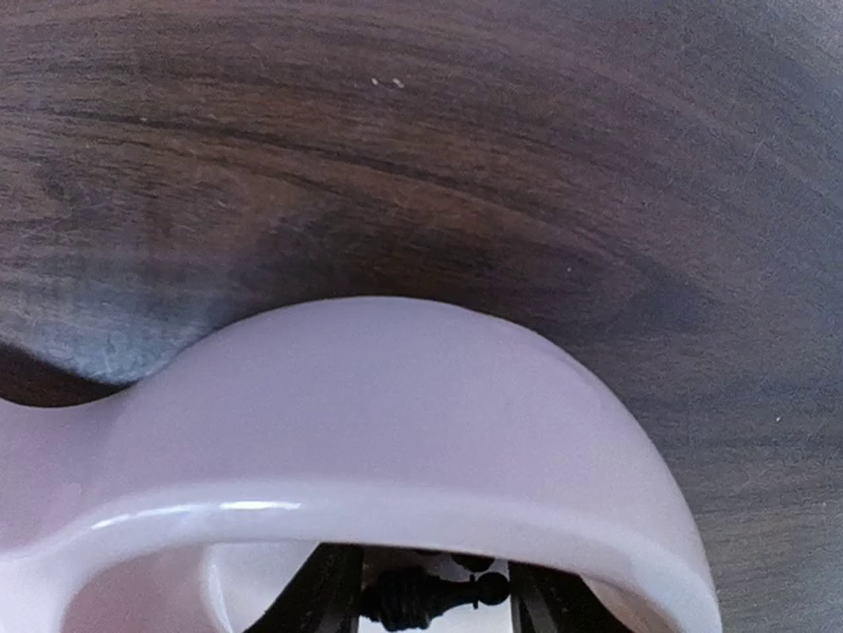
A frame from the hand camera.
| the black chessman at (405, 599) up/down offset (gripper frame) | down: 8 mm |
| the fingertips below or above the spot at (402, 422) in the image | below |
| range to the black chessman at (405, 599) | 87 mm |
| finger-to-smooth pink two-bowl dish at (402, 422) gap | 60 mm |
